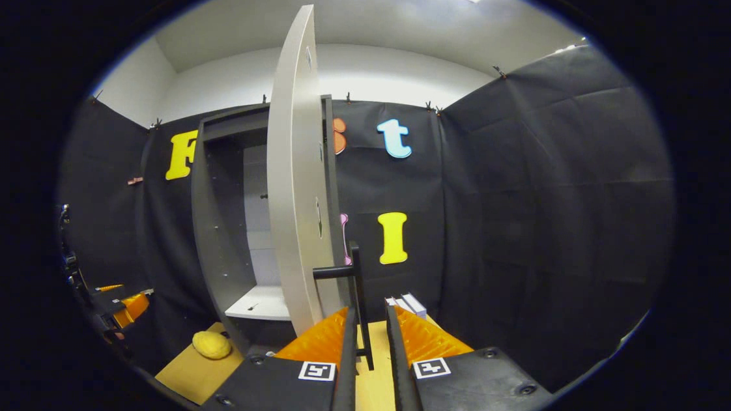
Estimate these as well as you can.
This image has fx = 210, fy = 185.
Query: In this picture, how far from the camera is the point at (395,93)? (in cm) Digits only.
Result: 105.9
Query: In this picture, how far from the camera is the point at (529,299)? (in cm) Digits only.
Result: 51.1
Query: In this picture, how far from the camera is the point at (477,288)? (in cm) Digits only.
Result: 78.1
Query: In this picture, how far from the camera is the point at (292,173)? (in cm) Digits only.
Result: 9.0
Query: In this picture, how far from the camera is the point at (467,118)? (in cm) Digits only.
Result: 84.3
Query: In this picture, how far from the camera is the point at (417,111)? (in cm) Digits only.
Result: 104.3
